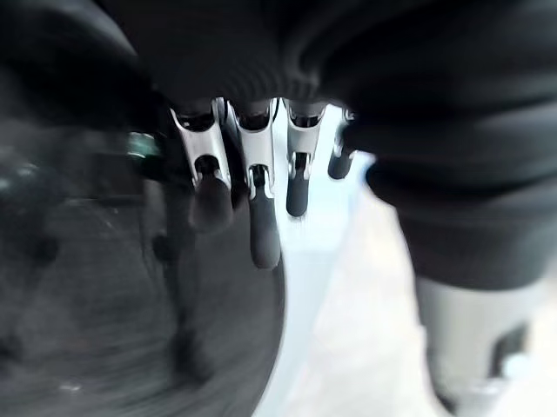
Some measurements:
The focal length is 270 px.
Input: Which is farther from the spot the photo was taken from, the point at <25, 398> or the point at <486, 246>?
Output: The point at <25, 398>
Input: From where this photo was taken, how far away is the point at <265, 78>?
Output: 2.8 inches
Input: Which of the point at <520, 340> or the point at <43, 387> is the shorter distance from the camera?
Output: The point at <520, 340>
Input: Which is farther from the spot the photo was taken from, the point at <245, 22> or the point at <222, 170>?
Output: The point at <222, 170>
Input: Could you tell me how far apart the point at <520, 340> and the point at <486, 246> really are?
Output: 1.8 inches
Input: Between the point at <265, 78> and the point at <25, 398>, what's the distance?
Output: 8.6 inches
